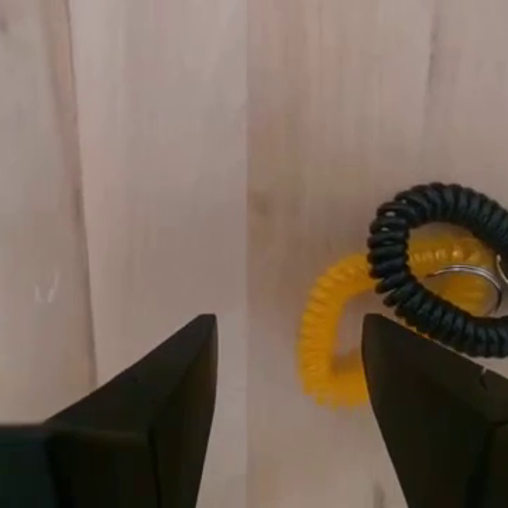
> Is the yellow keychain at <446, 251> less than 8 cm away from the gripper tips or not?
yes
